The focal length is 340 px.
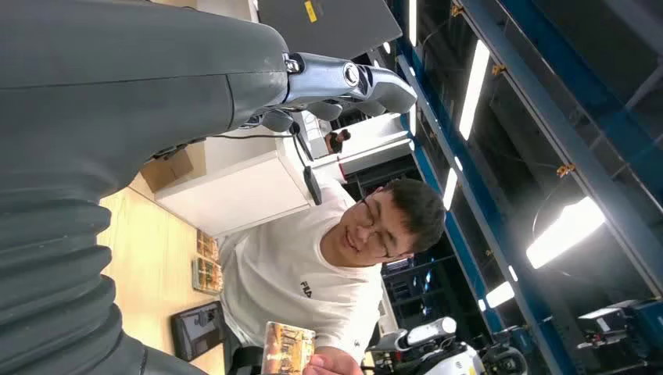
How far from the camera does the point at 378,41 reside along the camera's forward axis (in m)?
0.599

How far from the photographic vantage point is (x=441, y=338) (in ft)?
6.455
